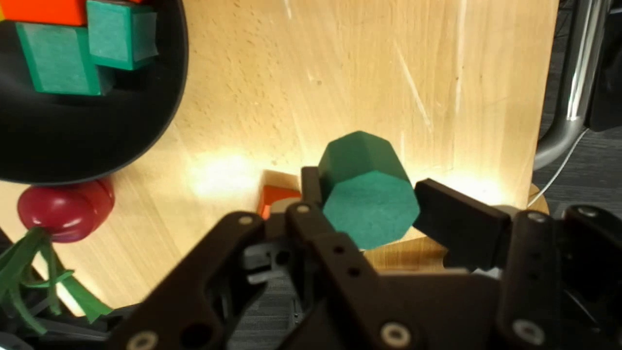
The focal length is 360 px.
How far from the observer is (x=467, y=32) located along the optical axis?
26.9cm

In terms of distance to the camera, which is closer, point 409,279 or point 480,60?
point 409,279

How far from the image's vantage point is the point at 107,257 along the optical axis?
0.322m

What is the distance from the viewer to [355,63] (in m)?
0.267

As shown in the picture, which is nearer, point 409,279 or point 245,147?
point 409,279

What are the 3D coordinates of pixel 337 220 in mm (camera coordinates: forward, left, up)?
(147, -11, -18)

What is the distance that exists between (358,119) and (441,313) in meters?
0.218

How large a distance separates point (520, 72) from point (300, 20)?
184 mm

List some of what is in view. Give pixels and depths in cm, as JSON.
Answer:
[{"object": "green many-sided block", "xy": [372, 211], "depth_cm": 14.7}]

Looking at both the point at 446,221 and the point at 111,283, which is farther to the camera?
the point at 111,283

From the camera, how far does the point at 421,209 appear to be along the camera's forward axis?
0.153m

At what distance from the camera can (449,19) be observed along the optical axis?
262 millimetres

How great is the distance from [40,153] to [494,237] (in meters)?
0.263

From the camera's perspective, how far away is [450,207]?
13.3 centimetres

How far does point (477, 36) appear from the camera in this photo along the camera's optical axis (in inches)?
10.68

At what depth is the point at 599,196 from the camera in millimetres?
1385

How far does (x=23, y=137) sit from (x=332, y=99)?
0.692ft

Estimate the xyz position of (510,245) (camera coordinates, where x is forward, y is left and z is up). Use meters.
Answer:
(0.099, -0.055, -0.019)
